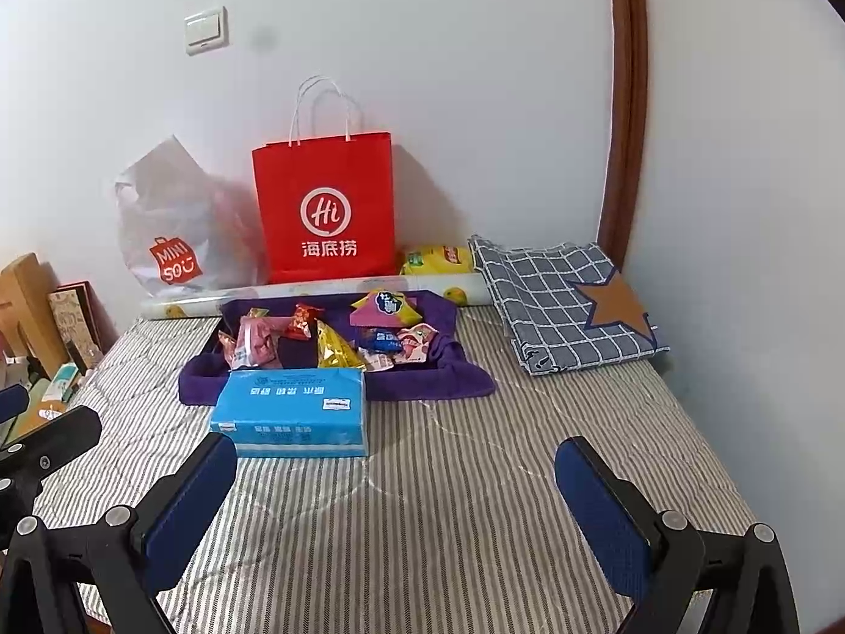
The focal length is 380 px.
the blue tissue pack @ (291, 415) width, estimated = 92mm.
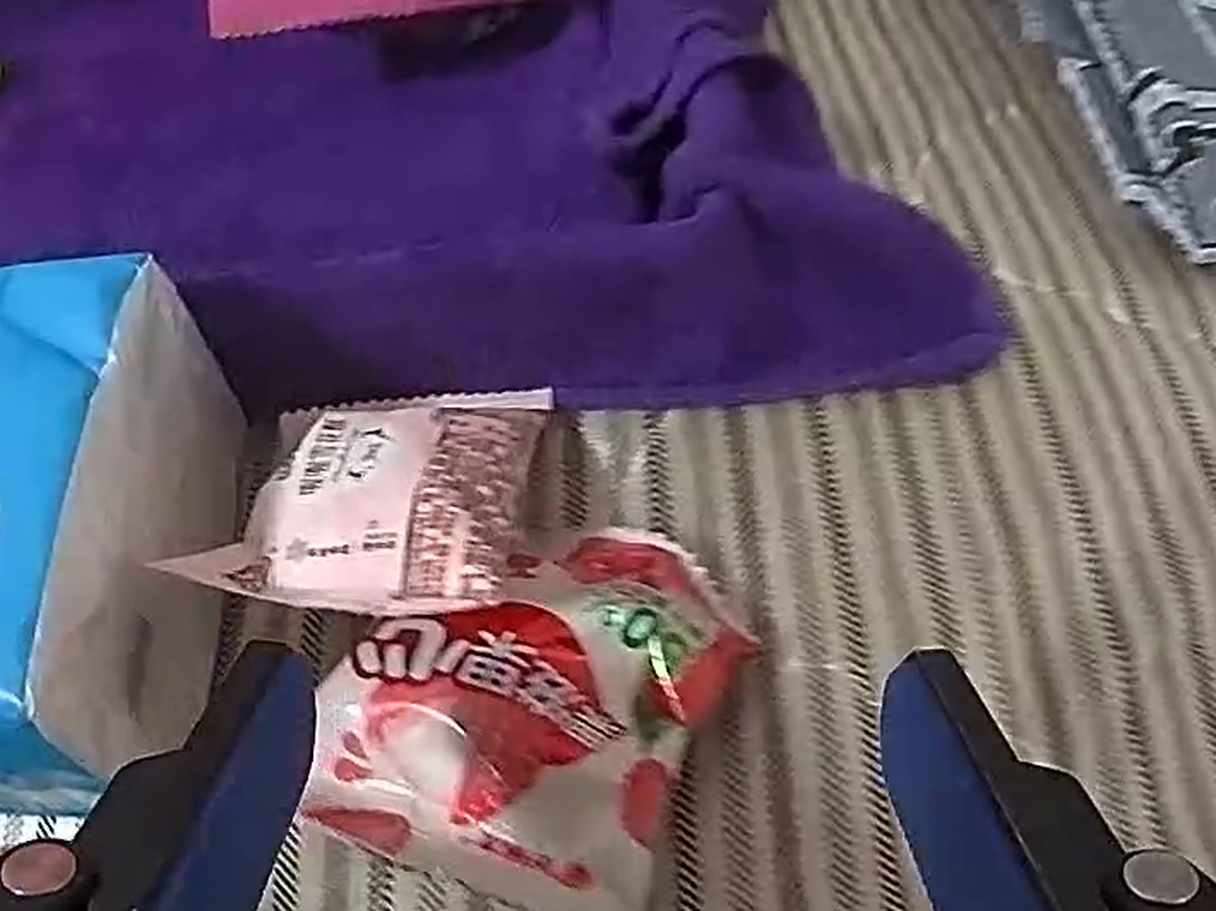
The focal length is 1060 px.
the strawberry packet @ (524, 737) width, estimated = 51mm.
